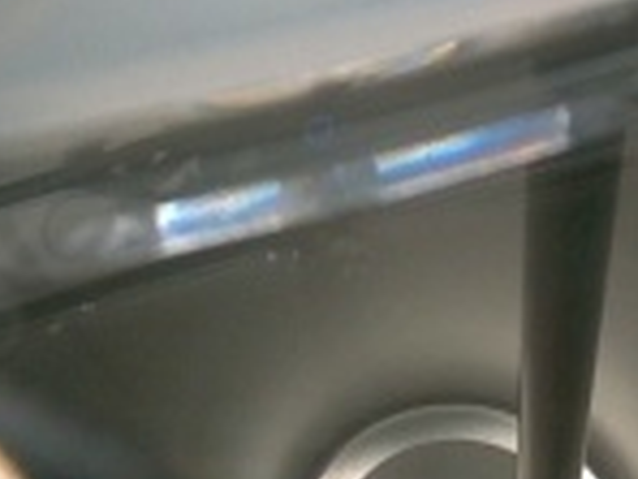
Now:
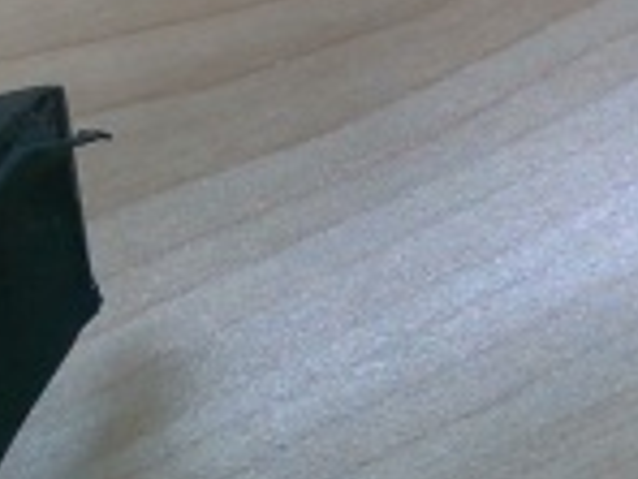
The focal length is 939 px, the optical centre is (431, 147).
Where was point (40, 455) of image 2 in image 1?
out of view
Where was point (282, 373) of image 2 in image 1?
out of view
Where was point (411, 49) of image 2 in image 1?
out of view
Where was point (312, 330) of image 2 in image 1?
out of view
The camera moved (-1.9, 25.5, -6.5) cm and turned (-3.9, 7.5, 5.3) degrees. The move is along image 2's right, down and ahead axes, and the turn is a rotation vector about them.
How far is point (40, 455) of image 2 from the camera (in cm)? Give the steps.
In image 1: out of view, so can't triangulate
Depth ≈ 11.2 cm
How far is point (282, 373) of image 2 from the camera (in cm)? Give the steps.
In image 1: out of view, so can't triangulate
Depth ≈ 12.0 cm
